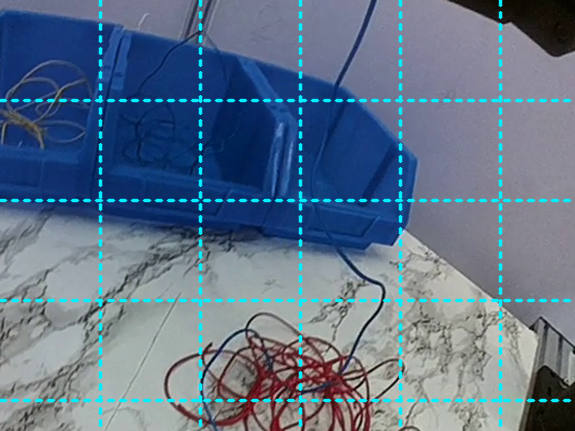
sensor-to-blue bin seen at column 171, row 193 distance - 14 inches
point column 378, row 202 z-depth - 18 inches
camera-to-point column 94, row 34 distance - 17 inches
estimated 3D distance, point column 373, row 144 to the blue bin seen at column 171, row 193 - 10 inches
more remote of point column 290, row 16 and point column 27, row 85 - Point column 290, row 16
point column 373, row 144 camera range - 19 inches
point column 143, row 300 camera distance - 12 inches
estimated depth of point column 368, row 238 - 17 inches
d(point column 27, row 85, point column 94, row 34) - 4 inches
